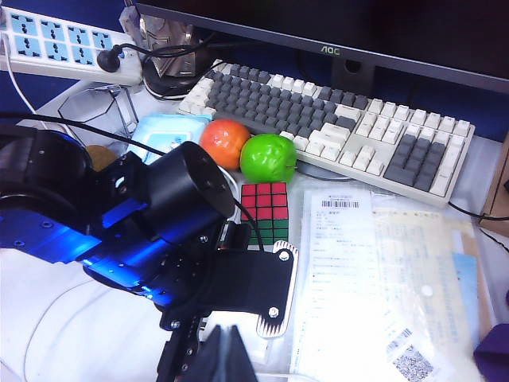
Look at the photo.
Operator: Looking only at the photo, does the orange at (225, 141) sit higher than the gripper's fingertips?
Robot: yes
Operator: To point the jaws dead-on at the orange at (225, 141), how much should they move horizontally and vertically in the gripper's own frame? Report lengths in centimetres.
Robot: 4.7 to the left and 12.5 down
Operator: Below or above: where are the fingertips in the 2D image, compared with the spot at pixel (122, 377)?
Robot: above
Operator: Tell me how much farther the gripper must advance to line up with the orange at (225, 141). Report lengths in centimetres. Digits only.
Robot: 40.4
